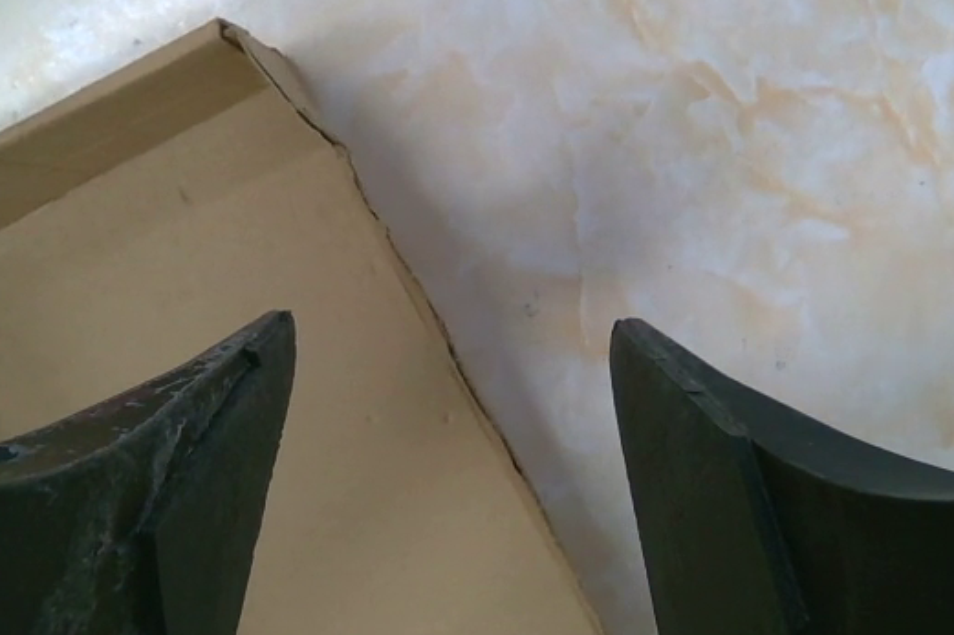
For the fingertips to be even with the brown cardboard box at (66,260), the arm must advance 7.7 cm.
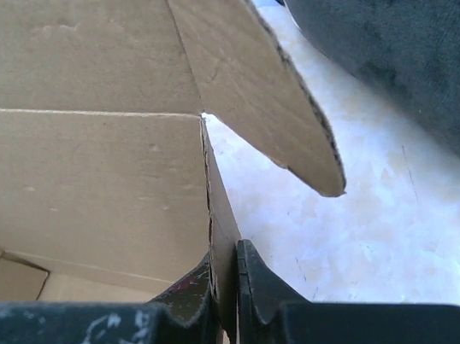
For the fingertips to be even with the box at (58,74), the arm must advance 1.8 cm.
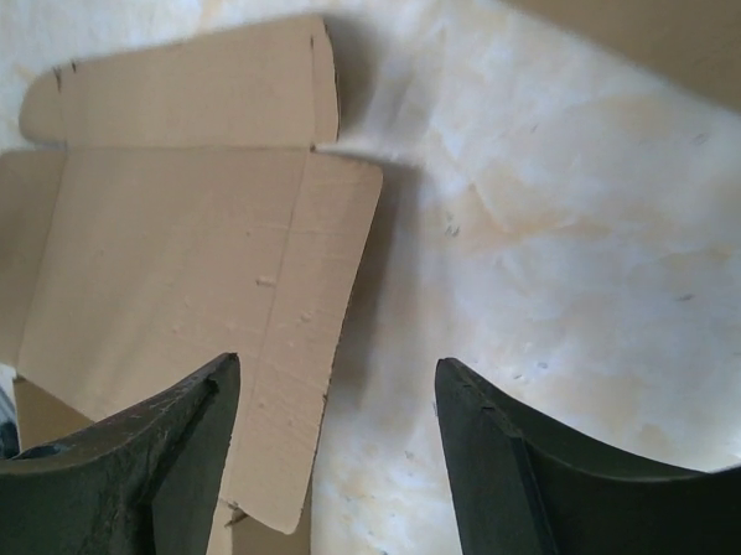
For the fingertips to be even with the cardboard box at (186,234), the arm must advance 13.2 cm.
